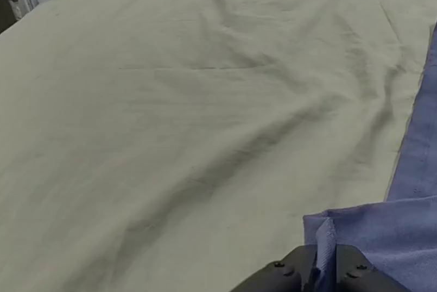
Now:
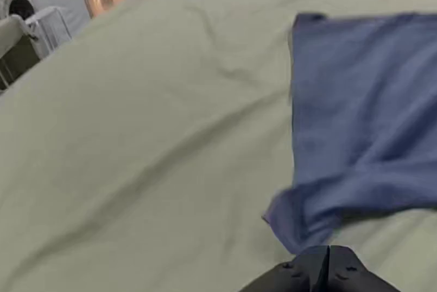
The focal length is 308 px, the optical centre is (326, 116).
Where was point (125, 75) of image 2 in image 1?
[103, 50]
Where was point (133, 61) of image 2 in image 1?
[115, 31]
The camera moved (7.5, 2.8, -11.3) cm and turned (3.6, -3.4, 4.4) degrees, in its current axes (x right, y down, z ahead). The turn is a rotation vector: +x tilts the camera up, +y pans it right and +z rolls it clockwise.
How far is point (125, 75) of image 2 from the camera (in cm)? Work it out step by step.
Match in image 1: (103, 50)
Lens distortion: too large to triangulate
Depth by eye: about 46.6 cm
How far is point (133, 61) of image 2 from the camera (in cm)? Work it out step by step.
Match in image 1: (115, 31)
Lens distortion: too large to triangulate
Depth by eye: about 51.2 cm
